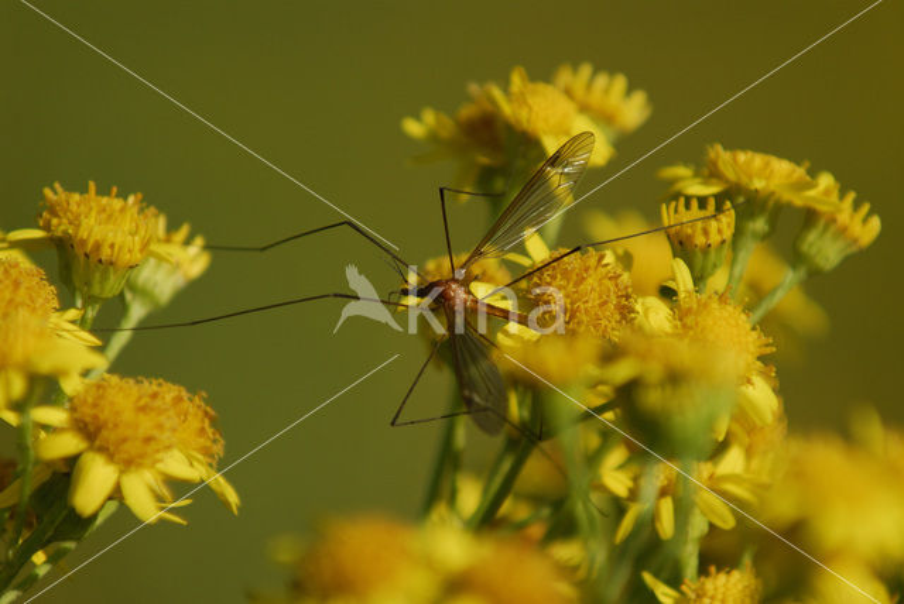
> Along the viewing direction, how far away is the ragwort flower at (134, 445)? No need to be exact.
4 inches
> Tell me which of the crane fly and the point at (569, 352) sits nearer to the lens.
the point at (569, 352)
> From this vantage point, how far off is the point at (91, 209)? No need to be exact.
5 inches
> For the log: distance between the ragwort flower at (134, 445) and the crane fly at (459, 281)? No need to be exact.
2 inches
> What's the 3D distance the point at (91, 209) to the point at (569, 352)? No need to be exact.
2 inches
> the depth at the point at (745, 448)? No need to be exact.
5 inches
